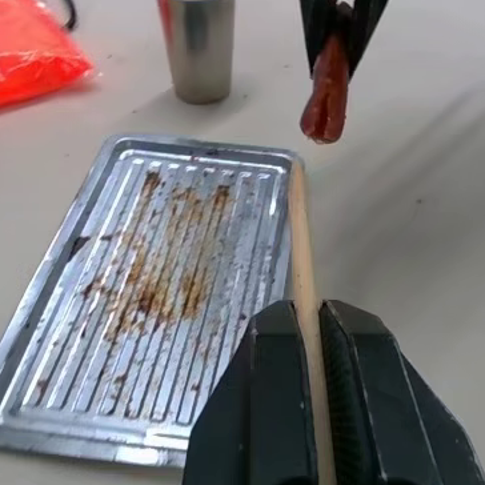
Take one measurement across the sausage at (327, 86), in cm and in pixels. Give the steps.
Physical span ≈ 1.2 cm
Endpoints: (314, 83), (346, 91)
Span in pixels = √((346 - 314)² + (91 - 83)²) = 33 px
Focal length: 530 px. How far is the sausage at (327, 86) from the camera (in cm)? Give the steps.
Depth = focal length × physical span / span in pixels = 530 × 1.2 / 33 = 19.3 cm
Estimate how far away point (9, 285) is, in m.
0.287
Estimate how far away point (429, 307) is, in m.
0.280
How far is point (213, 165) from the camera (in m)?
0.352
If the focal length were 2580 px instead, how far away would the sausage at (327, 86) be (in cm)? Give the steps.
Depth = focal length × physical span / span in pixels = 2580 × 1.2 / 33 = 93.8 cm
